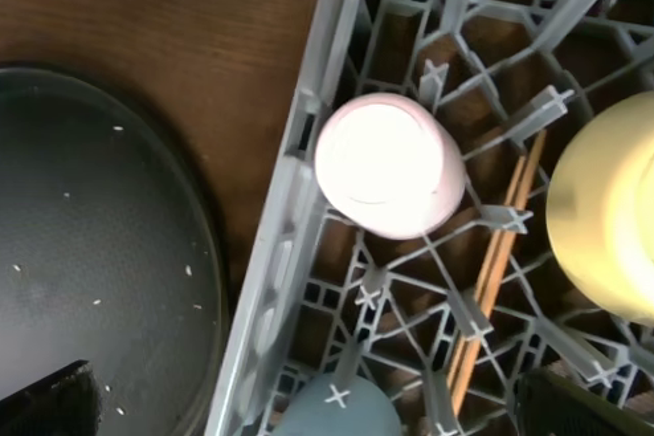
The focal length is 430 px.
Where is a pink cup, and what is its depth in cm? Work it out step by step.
Location: (389, 167)
Edge pixels: (344, 212), (436, 120)
Size in the image = √((436 - 344)² + (212 - 120)²) = 130 px
Actual size ≈ 5.6 cm
Distance = focal length · actual size / size in the image = 430 · 5.6 / 130 = 18.5 cm
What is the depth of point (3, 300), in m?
0.368
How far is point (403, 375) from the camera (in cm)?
28.3
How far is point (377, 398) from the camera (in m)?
0.266
